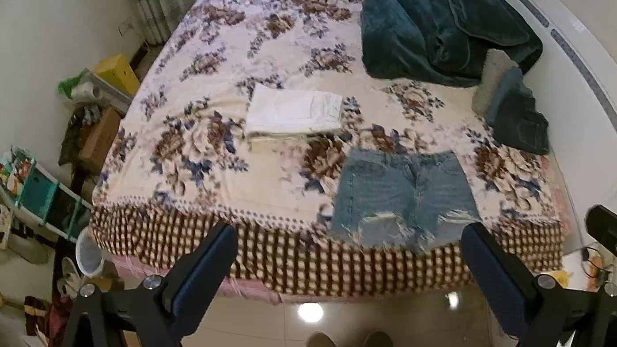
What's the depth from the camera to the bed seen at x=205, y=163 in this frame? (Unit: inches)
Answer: Approximately 32.9 inches.
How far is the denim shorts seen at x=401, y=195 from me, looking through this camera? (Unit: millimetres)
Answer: Somewhere near 815 millimetres.
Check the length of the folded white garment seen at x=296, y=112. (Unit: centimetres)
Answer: I'd put the folded white garment seen at x=296, y=112 at 34.6 centimetres.
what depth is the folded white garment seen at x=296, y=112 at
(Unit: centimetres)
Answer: Its depth is about 96.3 centimetres.
